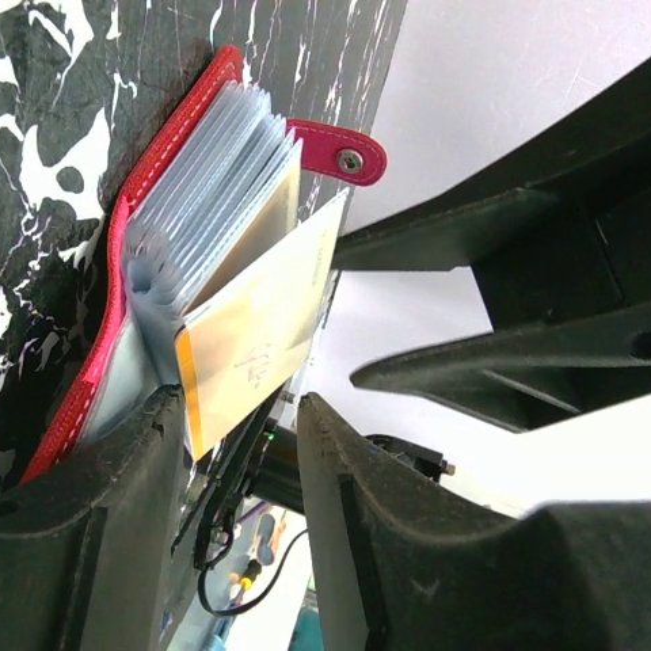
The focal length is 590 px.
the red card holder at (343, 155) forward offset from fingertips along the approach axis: 0.074 m
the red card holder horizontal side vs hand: right
